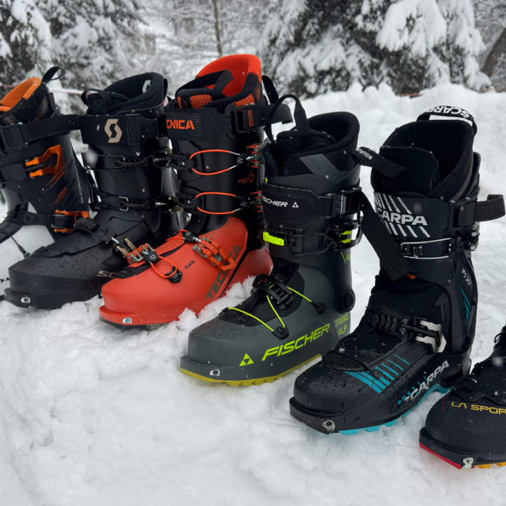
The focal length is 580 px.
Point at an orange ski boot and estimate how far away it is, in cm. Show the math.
Pixel: (209, 197)
Endpoints: (162, 322), (255, 56)
Size in pixels = √((255 - 162)² + (322 - 56)²) = 282 px
Actual size ≈ 34.0 cm
Distance = focal length × actual size / size in pixels = 580 × 34.0 / 282 = 69.9 cm
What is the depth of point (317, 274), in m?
0.646
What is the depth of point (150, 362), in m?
0.647
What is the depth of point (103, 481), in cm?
57.3
